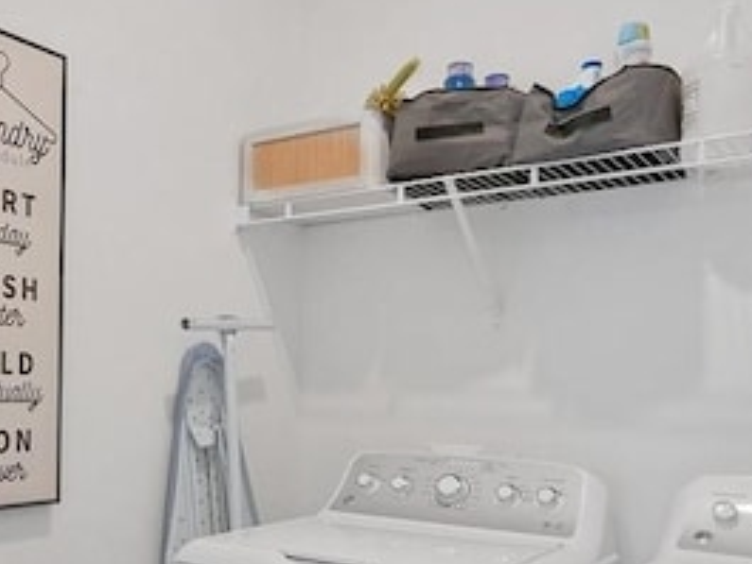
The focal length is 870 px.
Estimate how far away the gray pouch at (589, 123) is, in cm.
161.6
